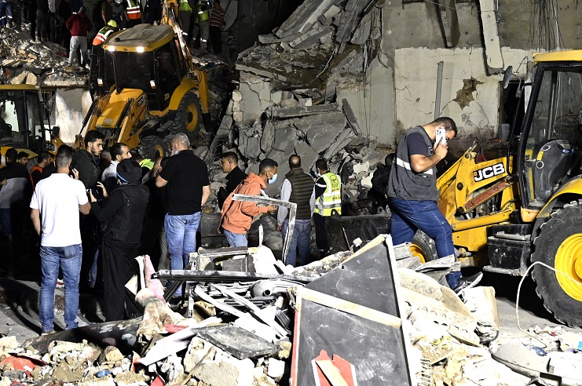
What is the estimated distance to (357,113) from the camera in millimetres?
23925

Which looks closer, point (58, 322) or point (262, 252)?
point (262, 252)

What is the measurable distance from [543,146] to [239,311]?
4.84 metres

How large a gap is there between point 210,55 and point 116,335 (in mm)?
22763

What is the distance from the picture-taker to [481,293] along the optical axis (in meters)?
8.96

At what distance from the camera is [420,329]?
7413mm

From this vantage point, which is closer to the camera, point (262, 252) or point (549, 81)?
point (262, 252)

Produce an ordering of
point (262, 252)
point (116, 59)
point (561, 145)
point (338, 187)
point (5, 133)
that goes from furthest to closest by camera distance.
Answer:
point (116, 59)
point (5, 133)
point (338, 187)
point (561, 145)
point (262, 252)

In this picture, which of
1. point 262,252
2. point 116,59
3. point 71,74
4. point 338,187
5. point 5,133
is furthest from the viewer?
point 71,74

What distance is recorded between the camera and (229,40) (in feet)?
116

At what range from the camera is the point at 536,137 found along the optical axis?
435 inches

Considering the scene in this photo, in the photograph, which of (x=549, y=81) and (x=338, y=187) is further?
(x=338, y=187)

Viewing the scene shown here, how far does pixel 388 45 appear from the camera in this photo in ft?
79.7

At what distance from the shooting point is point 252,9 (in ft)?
121

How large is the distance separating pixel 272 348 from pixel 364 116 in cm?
1757

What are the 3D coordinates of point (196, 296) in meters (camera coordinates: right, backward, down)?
(-0.70, -7.85, 0.77)

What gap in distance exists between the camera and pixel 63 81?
27.3 metres

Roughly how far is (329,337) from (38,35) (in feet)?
84.9

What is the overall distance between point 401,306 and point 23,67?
2259 centimetres

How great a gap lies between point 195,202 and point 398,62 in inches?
531

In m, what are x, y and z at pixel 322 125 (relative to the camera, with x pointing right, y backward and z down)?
(0.66, -22.59, -1.43)

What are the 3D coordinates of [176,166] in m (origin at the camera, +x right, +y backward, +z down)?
(-1.18, -10.86, -0.27)

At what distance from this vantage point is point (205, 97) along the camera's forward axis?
82.2 ft
